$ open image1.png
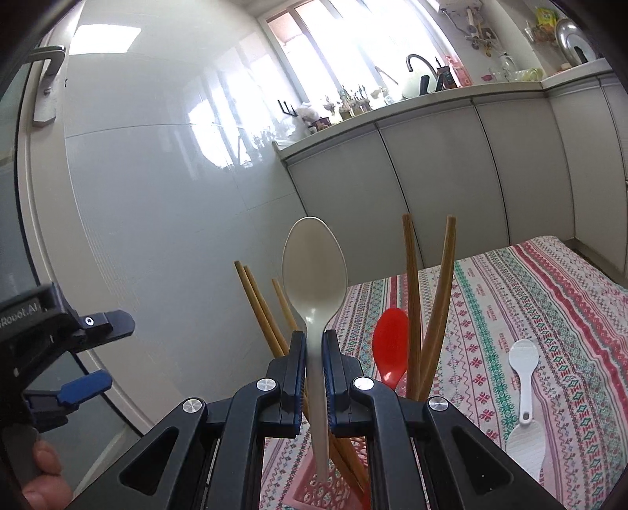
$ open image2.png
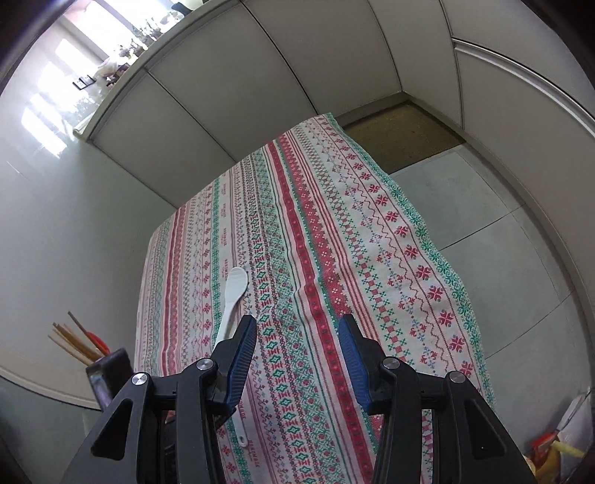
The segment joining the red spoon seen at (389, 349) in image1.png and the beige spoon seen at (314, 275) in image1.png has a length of 6.4 cm.
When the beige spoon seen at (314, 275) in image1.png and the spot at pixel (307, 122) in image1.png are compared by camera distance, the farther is the spot at pixel (307, 122) in image1.png.
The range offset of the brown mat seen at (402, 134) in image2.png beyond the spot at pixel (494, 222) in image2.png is 27.3 cm.
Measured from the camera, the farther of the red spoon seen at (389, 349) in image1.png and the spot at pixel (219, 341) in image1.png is the spot at pixel (219, 341) in image1.png.
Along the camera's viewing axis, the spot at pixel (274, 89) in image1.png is 101.6 cm out.
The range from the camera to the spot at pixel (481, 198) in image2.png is 50.0 cm.
